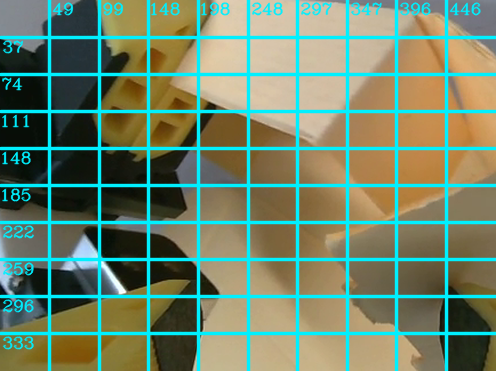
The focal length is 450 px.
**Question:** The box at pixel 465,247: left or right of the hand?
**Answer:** Right, as far as I can tell.

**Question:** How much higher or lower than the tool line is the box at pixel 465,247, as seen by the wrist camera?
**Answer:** Shift 1.6 centimeters up to line up.

